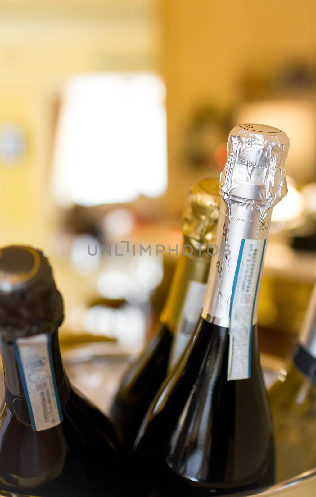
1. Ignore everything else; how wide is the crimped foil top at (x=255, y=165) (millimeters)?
31 millimeters.
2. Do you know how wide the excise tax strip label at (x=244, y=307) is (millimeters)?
14 millimeters.
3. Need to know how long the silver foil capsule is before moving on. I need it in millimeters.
112 millimeters.
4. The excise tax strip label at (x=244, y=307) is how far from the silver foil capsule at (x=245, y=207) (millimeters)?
65 millimeters.
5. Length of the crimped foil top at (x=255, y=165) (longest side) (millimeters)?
49 millimeters.
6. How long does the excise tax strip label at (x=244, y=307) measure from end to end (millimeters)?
83 millimeters.
